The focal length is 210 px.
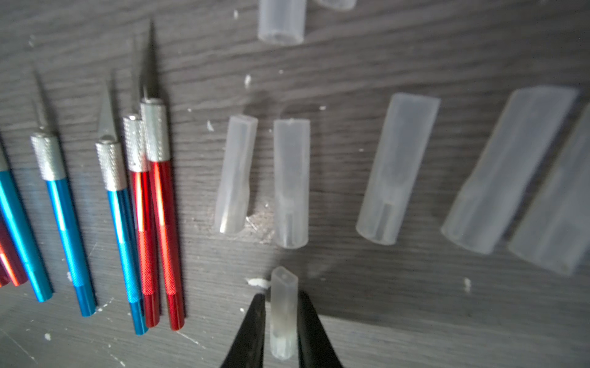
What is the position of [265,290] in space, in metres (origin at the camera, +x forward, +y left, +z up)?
(0.099, 0.009, -0.047)

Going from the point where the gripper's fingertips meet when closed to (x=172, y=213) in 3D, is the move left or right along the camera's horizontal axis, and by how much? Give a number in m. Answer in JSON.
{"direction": "left", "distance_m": 0.051}

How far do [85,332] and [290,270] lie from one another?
0.20 meters

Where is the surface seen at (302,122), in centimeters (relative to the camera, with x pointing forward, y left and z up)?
(6.5, -0.6, 1.9)

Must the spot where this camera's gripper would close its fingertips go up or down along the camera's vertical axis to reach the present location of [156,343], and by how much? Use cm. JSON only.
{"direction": "down", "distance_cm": 5.4}

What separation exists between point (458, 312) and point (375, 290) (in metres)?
0.03

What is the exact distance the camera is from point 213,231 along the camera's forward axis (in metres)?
0.09

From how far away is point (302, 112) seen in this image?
0.220ft

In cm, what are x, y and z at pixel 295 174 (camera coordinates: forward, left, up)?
(7.0, -0.4, 0.3)

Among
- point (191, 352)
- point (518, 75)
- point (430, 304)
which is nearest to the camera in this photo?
point (518, 75)

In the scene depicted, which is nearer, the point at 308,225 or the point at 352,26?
the point at 352,26

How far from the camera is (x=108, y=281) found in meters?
0.13

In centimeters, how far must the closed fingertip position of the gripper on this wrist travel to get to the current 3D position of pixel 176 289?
5.8

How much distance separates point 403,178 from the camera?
0.07 metres

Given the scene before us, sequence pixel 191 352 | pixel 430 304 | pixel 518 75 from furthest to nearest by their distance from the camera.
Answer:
pixel 191 352 → pixel 430 304 → pixel 518 75

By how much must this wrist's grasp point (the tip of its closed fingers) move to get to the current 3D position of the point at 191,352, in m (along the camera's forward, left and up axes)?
(0.042, 0.063, -0.053)

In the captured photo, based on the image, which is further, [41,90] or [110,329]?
[110,329]

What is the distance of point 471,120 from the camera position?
0.06 meters

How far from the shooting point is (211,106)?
0.07 meters

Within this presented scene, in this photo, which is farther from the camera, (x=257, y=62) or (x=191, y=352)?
(x=191, y=352)

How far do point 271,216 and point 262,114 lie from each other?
3.7cm

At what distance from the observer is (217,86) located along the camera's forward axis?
71mm

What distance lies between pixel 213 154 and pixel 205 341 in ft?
0.38

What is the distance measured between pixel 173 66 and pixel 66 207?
0.327ft

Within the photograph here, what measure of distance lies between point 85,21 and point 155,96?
1.35 inches

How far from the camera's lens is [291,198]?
0.244ft

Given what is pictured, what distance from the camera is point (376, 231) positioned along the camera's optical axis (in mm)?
73
